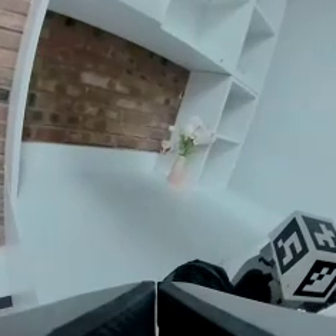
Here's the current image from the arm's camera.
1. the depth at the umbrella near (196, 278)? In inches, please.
10.3 in
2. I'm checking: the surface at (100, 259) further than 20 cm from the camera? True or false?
true
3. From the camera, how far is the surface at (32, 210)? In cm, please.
43.3 cm
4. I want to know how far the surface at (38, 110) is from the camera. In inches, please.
26.3 in
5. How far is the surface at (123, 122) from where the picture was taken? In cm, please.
93.2 cm
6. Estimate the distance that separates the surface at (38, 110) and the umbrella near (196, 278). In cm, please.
72.5 cm
